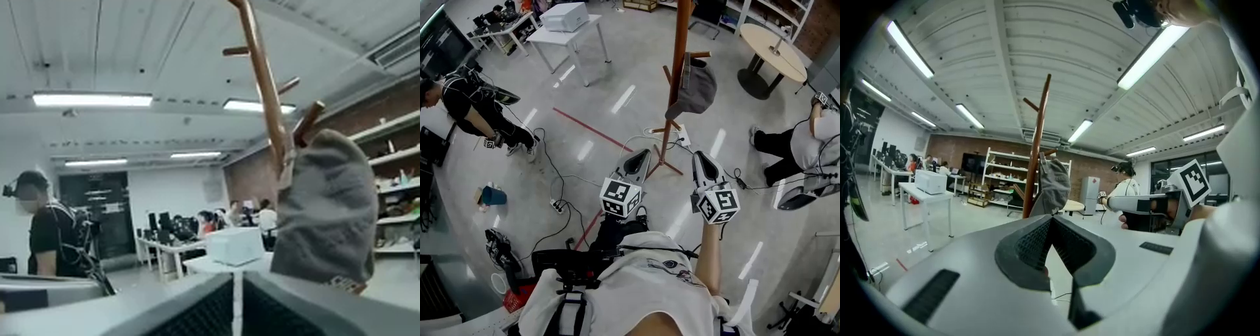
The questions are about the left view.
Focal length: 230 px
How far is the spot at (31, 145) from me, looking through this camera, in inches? 138.4 in
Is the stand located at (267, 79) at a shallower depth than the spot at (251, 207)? yes
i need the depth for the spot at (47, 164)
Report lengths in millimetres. 4167 mm
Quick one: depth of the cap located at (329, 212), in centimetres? 23.1 cm
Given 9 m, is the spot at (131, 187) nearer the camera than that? yes
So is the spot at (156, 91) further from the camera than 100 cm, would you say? yes
